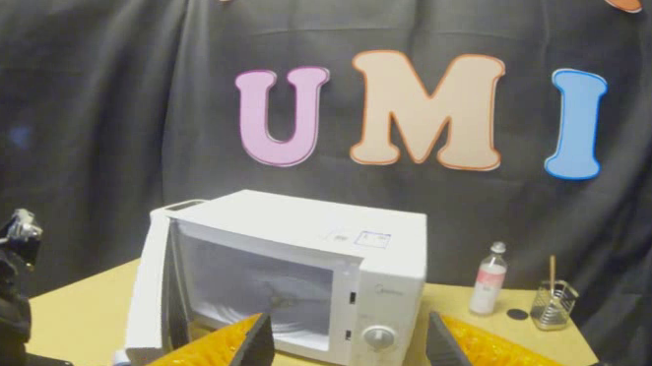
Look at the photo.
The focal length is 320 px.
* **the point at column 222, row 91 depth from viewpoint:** 85.2 cm
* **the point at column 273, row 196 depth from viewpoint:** 68.9 cm
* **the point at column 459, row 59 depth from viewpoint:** 62.5 cm
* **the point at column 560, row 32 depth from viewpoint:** 50.8 cm
